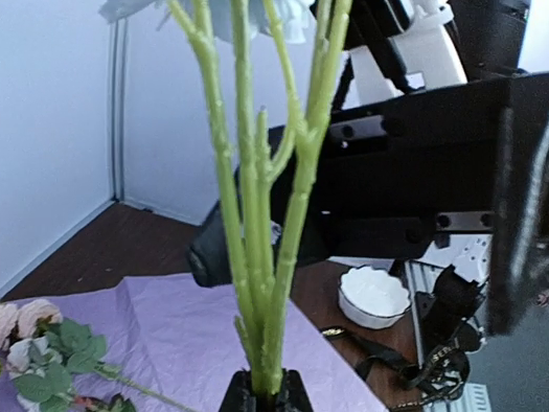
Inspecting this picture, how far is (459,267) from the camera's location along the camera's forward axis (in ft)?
1.663

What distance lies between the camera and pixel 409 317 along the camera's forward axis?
617mm

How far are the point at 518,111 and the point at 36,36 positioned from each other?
65.4 cm

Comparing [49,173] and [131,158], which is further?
[131,158]

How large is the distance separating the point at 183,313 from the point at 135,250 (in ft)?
0.637

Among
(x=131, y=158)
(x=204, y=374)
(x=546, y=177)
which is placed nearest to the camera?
(x=546, y=177)

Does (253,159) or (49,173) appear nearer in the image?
(253,159)

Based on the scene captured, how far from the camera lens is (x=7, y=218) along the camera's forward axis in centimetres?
49.0

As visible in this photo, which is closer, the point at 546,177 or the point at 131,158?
the point at 546,177

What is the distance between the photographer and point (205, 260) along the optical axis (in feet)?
0.385

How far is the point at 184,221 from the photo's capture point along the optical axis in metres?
0.822

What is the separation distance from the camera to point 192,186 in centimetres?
81.0

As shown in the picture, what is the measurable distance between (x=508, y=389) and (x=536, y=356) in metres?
0.143

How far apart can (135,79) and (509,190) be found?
806 millimetres

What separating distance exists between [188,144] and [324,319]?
47.2 cm

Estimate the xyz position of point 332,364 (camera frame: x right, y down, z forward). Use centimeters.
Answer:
(8.9, 24.1, 49.7)

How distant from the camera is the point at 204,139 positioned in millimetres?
755

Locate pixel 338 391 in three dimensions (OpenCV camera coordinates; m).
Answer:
(0.093, 0.266, 0.453)

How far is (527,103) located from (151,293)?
0.582 meters

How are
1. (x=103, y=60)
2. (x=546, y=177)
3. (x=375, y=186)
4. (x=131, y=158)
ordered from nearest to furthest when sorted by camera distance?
(x=546, y=177)
(x=375, y=186)
(x=103, y=60)
(x=131, y=158)

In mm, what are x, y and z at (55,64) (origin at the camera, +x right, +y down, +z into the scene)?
(-398, -261, 523)

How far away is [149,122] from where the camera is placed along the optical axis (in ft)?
2.505

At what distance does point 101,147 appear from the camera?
2.446ft
